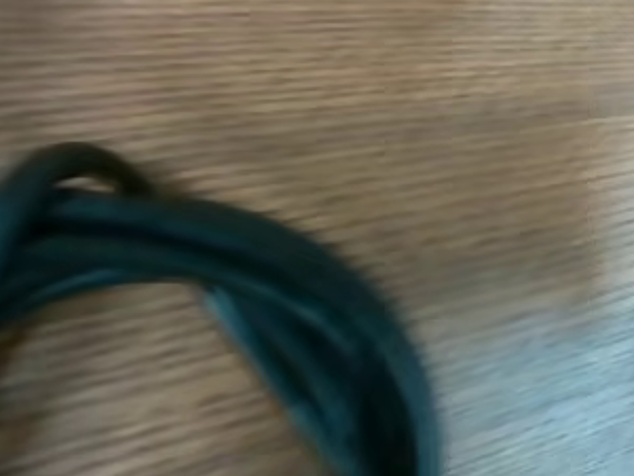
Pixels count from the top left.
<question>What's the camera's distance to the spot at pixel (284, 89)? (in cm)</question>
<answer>15.2 cm</answer>
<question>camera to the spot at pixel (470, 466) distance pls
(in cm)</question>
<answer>15.2 cm</answer>
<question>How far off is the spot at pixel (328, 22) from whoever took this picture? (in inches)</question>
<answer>6.2 in</answer>
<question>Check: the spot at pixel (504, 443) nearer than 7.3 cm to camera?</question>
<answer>no</answer>
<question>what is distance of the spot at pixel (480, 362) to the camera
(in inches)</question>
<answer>6.2 in</answer>
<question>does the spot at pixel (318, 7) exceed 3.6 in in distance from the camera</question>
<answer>yes</answer>
